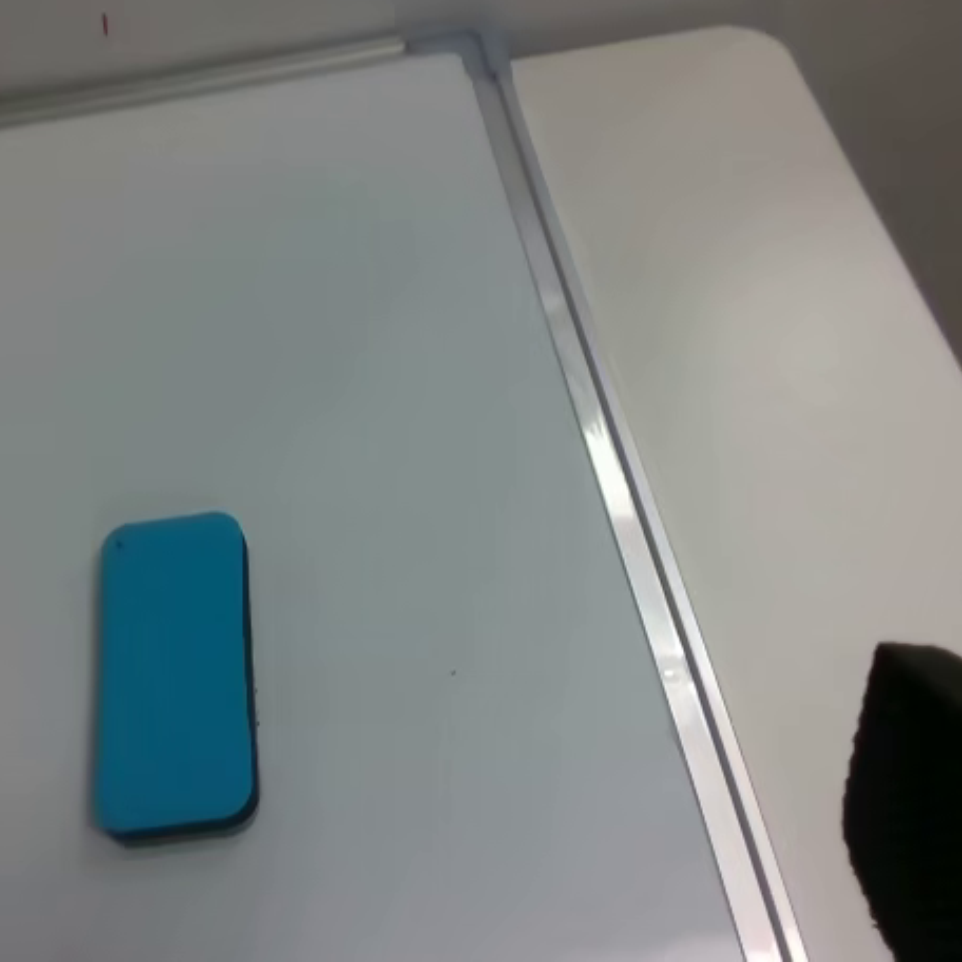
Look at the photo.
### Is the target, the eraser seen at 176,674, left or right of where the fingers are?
The eraser seen at 176,674? left.

